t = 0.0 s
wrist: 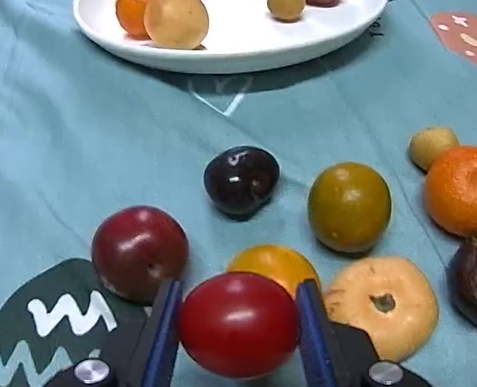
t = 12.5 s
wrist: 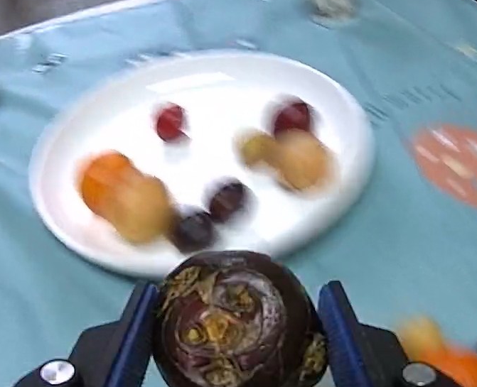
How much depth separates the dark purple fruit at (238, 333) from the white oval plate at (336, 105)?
About 24.0cm
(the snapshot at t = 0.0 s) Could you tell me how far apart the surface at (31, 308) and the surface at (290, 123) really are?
About 17.0cm
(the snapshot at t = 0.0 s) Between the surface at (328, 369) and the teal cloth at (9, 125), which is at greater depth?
The teal cloth at (9, 125)
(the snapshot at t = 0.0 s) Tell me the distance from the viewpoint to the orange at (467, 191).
About 18.3cm
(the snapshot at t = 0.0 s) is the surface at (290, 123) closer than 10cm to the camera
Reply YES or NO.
NO
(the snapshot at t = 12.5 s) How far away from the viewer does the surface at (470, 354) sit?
About 18.2cm
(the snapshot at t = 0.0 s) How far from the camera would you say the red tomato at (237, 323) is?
About 10.2cm
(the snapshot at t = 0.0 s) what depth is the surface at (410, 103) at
About 25.9cm
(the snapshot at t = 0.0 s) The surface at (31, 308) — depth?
About 17.3cm
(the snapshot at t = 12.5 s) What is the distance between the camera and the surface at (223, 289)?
About 10.9cm
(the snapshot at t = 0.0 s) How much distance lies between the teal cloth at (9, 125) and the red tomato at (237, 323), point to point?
About 22.6cm
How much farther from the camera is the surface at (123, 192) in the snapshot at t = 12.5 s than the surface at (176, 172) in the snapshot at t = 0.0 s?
3.8cm
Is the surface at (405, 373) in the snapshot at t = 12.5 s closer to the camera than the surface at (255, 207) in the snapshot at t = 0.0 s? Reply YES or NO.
YES
